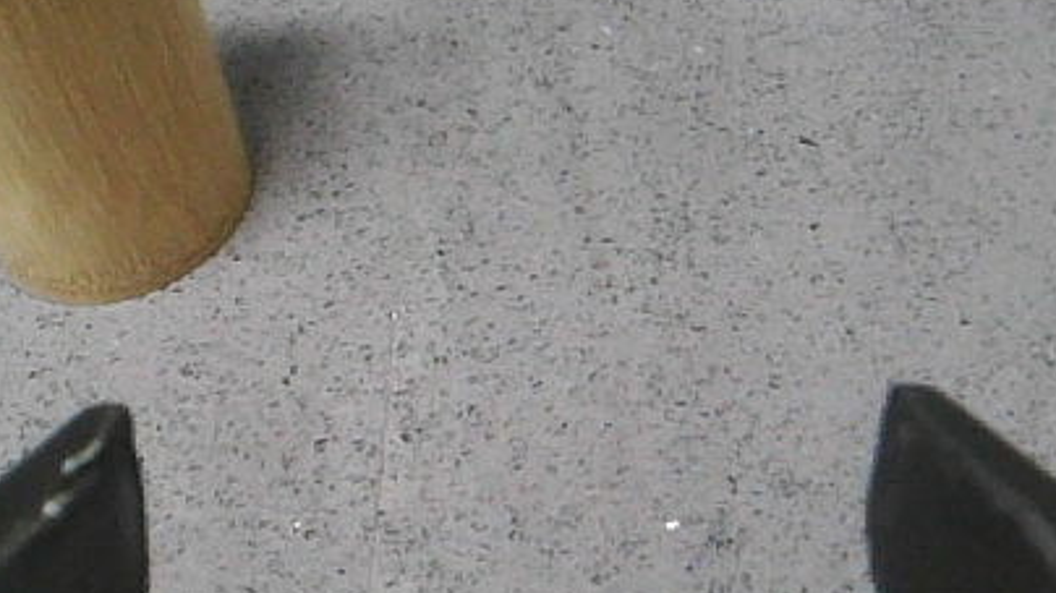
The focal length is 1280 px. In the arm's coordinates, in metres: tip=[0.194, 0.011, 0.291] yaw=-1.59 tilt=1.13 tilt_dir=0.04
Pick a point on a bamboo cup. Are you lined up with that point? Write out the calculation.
Bamboo cup: at (27, 14)
Going straight down, the gripper lands: below the image
Error right in the image ≈ -0.119 m
Error up in the image ≈ 0.163 m
Image right, in the arm's axes = (cos(yaw), sin(yaw)) = (cos(-1.59), sin(-1.59)) = (-0.019, -1.000)
Image up, in the arm's axes = (-sin(yaw), cos(yaw)) = (1.000, -0.019)
Move = error right × image right + error up × image up = -0.119 × (-0.019, -1.000) + 0.163 × (1.000, -0.019) = (0.165, 0.116) m
Target = tip + move = (0.194, 0.011) + (0.165, 0.116) = (0.359, 0.127) m
Length of the move = √(0.165² + 0.116²) = 0.202 m
Lined up (within 0.02 m)? 0.202 ≥ 0.02, so no
